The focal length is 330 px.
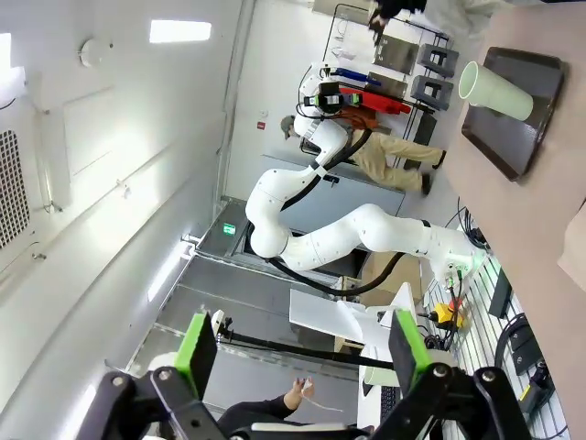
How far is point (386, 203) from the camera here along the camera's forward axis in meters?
4.44

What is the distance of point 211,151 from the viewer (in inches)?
171.17

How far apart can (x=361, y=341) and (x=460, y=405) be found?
0.98 m

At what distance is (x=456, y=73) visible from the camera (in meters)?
3.18

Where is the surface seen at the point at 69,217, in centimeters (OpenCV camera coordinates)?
(-140.7, -6.1, 171.2)

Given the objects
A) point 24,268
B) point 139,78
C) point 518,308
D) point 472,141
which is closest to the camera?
point 518,308

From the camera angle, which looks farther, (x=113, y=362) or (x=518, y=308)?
(x=113, y=362)

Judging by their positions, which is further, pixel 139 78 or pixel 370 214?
pixel 139 78

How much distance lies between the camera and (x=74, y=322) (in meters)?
1.93

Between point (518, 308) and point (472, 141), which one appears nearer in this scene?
point (518, 308)

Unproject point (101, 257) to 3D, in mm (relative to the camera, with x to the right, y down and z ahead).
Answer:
(-1459, 219, 2169)

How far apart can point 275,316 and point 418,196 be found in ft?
7.24

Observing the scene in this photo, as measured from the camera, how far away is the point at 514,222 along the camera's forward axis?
1.937 feet

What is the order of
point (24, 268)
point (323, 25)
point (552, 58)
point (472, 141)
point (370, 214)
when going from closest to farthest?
point (552, 58) < point (472, 141) < point (370, 214) < point (24, 268) < point (323, 25)

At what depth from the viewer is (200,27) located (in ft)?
9.19

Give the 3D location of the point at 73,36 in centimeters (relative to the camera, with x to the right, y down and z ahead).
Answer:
(-120.0, -102.4, 127.6)

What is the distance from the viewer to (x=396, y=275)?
10.070 ft

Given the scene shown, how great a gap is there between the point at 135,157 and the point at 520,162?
8.496 ft

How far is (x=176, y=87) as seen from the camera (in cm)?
278.8

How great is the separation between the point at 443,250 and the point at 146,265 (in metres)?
2.95

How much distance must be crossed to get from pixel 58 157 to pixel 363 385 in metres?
1.98

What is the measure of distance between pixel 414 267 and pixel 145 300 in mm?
2806

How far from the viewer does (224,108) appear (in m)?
4.42
